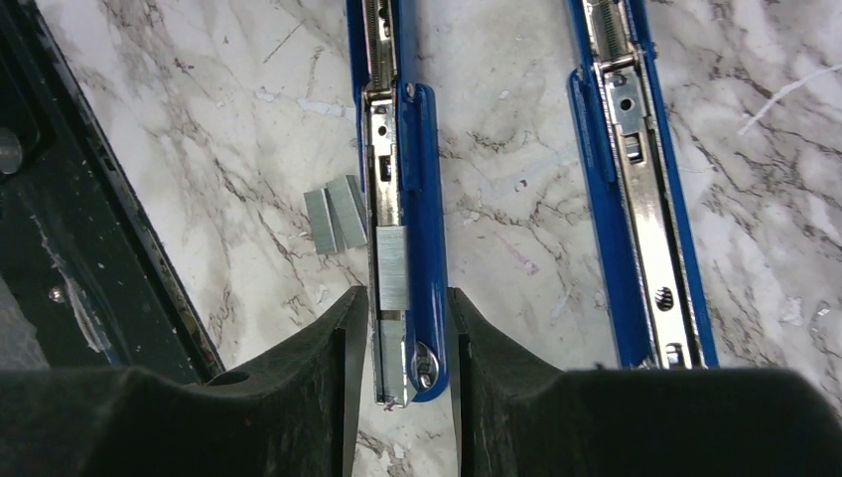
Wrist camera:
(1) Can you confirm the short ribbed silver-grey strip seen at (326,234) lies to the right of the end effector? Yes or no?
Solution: no
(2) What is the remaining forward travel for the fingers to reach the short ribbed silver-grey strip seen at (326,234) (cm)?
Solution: 6.2 centimeters
